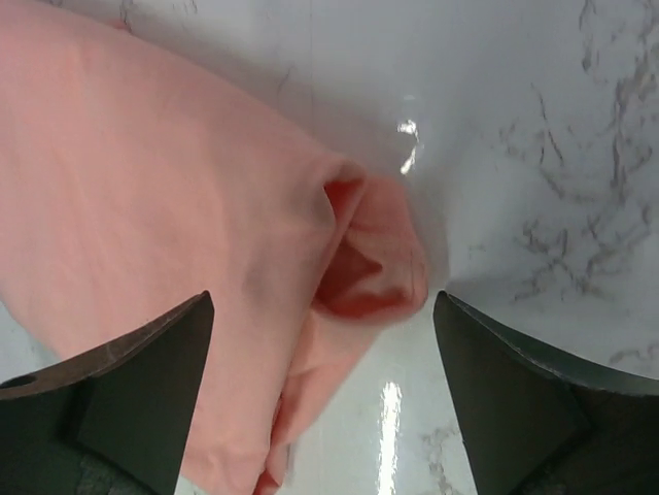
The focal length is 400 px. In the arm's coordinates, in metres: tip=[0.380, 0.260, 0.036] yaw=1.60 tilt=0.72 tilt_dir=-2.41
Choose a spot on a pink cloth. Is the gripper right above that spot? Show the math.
Pink cloth: at (157, 188)
Where the gripper would land: (324, 302)
Error right in the image ~ -0.077 m
Error up in the image ~ 0.037 m
Image right, in the arm's axes = (cos(yaw), sin(yaw)) = (cos(1.60), sin(1.60)) = (-0.029, 1.000)
Image up, in the arm's axes = (-sin(yaw), cos(yaw)) = (-1.000, -0.029)
Move = error right * image right + error up * image up = -0.077 * (-0.029, 1.000) + 0.037 * (-1.000, -0.029) = (-0.035, -0.078) m
Target = tip + move = (0.380, 0.260) + (-0.035, -0.078) = (0.345, 0.182) m
Distance to move = sqrt((-0.035)**2 + (-0.078)**2) = 0.085 m
Lined up (within 0.02 m)? 0.085 >= 0.02, so no
